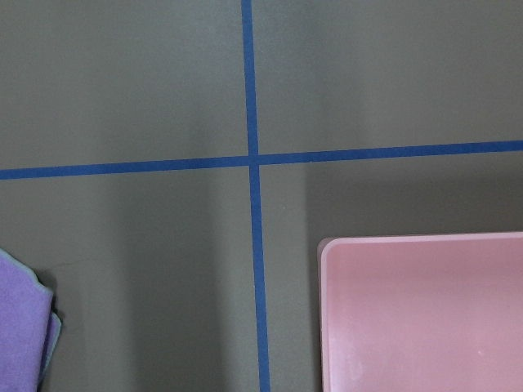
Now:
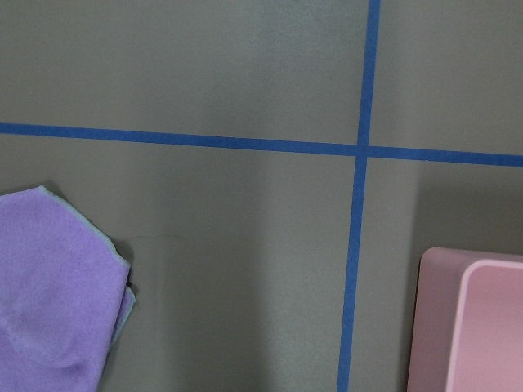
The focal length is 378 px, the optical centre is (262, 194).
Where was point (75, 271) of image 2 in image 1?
[2, 305]
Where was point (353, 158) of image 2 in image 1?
[247, 167]
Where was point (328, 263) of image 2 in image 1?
[236, 265]
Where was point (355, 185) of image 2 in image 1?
[252, 192]
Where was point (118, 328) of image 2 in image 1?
[49, 354]
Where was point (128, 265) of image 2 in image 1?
[51, 292]
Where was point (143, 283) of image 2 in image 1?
[68, 308]
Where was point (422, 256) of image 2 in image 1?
[316, 247]
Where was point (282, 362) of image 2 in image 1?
[206, 364]
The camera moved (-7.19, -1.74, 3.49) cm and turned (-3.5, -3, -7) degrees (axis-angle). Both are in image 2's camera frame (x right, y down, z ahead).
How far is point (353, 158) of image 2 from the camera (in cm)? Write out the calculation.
Same point in image 1: (247, 167)
Lens distortion: small
With the camera's turn undone = (247, 167) rotated by (3.5, 3, 7) degrees = (272, 143)
Parallax in x = 272 - 353 = -81 px
Pixels from centre = 272 - 262 = 10 px
Depth = (focal length × move right - pixels from centre × move ahead) / parallax = (378 × (-7.19) - 10 × 3.49) / (-81) = (-2717.82 - 34.9) / (-81) = -2752.72 / (-81) = 34.0 cm
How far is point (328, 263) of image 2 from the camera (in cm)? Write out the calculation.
Same point in image 1: (236, 265)
Lens distortion: small
With the camera's turn undone = (236, 265) rotated by (3.5, 3, 7) degrees = (249, 239)
Parallax in x = 249 - 328 = -79 px
Pixels from centre = 249 - 262 = -13 px
Depth = (focal length × move right - pixels from centre × move ahead) / parallax = (378 × (-7.19) - (-13) × 3.49) / (-79) = (-2717.82 - (-45.37)) / (-79) = -2672.45 / (-79) = 33.8 cm
